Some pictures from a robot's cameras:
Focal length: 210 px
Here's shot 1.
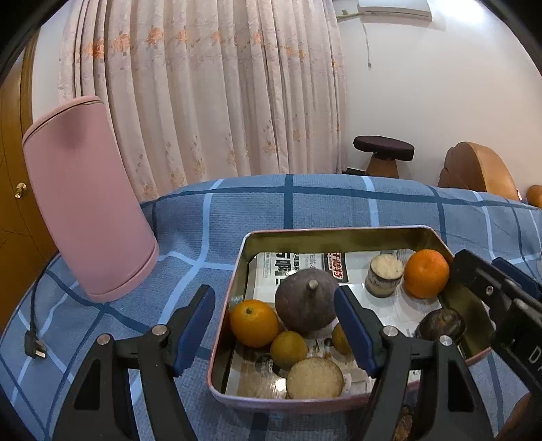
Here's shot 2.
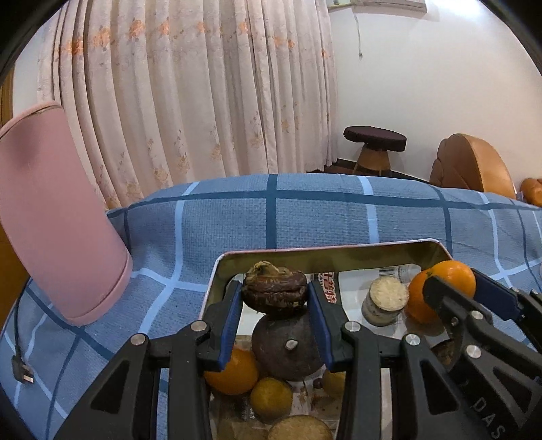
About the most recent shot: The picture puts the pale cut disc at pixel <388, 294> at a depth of 13 centimetres.
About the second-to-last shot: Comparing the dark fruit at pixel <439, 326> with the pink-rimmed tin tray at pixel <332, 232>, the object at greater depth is the pink-rimmed tin tray.
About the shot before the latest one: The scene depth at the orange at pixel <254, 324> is 13 centimetres.
